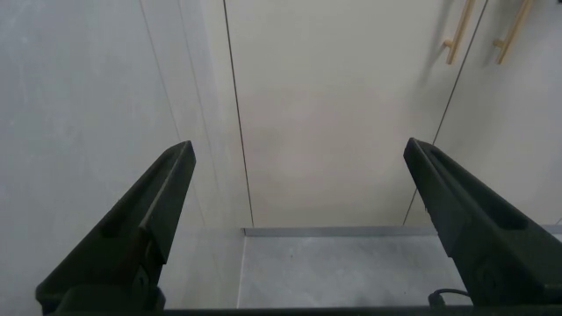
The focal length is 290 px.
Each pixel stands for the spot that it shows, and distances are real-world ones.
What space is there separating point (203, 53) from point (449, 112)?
456 millimetres

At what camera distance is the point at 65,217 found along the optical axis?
0.504ft

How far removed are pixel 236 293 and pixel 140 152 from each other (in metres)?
0.558

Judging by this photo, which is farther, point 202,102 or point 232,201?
point 232,201

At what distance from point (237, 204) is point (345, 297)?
1.192ft

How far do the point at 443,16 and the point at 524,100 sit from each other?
0.819ft

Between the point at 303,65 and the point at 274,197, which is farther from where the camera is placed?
the point at 274,197

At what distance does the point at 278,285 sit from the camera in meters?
0.736

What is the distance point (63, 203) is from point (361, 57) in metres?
0.447

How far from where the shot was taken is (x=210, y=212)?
0.438 metres

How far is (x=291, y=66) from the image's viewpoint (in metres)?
0.473

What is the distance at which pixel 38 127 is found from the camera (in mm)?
139

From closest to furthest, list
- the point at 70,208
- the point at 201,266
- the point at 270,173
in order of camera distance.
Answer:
the point at 70,208, the point at 201,266, the point at 270,173

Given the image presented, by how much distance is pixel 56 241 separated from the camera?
15.1 cm

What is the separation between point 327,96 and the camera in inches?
20.09

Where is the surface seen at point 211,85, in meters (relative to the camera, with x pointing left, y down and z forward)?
(0.110, -0.120, 0.452)

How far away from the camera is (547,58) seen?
18.81 inches

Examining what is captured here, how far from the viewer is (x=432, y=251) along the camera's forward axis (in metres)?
0.798

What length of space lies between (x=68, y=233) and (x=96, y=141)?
5.6cm

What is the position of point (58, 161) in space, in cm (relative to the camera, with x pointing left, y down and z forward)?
(11.7, 0.0, 14.9)

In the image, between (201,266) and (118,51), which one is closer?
(118,51)

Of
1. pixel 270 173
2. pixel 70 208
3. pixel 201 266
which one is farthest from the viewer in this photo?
pixel 270 173

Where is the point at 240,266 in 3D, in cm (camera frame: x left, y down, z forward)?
(10.4, 27.2, 73.9)
